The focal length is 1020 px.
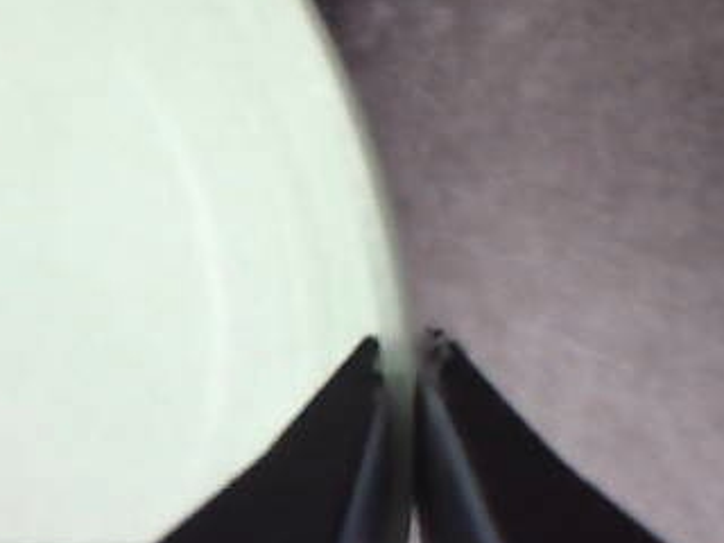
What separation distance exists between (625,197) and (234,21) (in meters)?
0.187

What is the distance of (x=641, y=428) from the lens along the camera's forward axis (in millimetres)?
309

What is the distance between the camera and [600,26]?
11.98 inches

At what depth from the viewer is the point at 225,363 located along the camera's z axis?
16.7cm

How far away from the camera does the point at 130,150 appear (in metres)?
0.165

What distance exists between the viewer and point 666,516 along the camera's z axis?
0.308m

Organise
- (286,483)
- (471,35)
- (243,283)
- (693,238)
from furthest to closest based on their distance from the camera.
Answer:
(471,35) > (693,238) > (243,283) > (286,483)

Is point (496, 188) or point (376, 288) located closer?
point (376, 288)

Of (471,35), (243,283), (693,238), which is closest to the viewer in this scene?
(243,283)

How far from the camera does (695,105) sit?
292 millimetres

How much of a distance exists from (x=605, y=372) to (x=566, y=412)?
0.019m

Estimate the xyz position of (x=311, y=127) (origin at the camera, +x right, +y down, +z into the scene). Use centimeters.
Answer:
(-0.7, -2.1, 14.6)

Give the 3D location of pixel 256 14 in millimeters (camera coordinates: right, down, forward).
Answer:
(-15, -37, 145)

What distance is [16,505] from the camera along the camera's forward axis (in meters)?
0.193

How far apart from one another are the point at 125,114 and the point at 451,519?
9.1 cm

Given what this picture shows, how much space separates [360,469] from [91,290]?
93mm

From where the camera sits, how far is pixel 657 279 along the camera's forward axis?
30.2 centimetres

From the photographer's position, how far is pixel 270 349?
16.1cm

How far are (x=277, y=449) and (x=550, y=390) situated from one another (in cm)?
23.4

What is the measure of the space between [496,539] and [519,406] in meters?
0.248

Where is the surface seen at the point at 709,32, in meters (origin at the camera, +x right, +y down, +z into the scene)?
(0.101, -0.069, 0.288)

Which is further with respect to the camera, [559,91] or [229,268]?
[559,91]

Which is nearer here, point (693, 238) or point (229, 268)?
point (229, 268)
